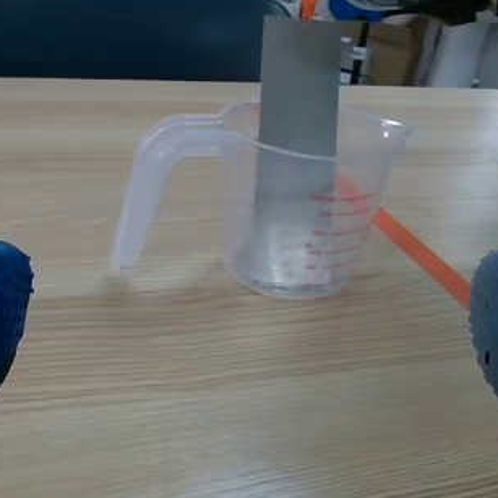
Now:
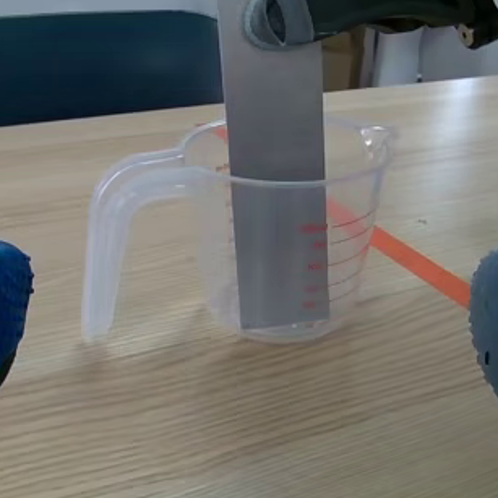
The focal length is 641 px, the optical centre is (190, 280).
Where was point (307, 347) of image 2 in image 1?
[304, 306]
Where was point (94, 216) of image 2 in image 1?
[135, 165]
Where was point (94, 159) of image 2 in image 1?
[141, 119]
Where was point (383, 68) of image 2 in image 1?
[440, 68]
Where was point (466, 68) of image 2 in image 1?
out of view
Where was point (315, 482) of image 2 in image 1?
[288, 410]
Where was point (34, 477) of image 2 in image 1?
[57, 372]
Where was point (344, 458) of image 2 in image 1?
[317, 396]
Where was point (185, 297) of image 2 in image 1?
[205, 250]
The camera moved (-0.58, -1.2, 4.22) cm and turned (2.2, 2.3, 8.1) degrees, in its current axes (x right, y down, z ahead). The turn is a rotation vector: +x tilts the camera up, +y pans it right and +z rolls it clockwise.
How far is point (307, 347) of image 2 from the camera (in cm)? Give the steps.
Match in image 1: (304, 306)
Lens distortion: small
Without the rotation = (304, 306) rotated by (-2.2, -2.3, -8.1) degrees = (282, 316)
Parallax in y = 316 - 347 = -31 px
Pixels from centre = 316 - 280 = 36 px
Depth = (focal length · move down - pixels from centre · move ahead) / parallax = (641 · (-1.2) - 36 · 4.22) / (-31) = (-769.2 - 151.92) / (-31) = -921.12 / (-31) = 29.7 cm
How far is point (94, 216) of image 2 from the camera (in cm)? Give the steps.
Match in image 1: (135, 165)
Lens distortion: small
Without the rotation = (135, 165) rotated by (-2.2, -2.3, -8.1) degrees = (96, 200)
Parallax in y = 200 - 216 = -16 px
Pixels from centre = 200 - 280 = -80 px
Depth = (focal length · move down - pixels from centre · move ahead) / parallax = (641 · (-1.2) - (-80) · 4.22) / (-16) = (-769.2 - (-337.6)) / (-16) = -431.6 / (-16) = 27.0 cm
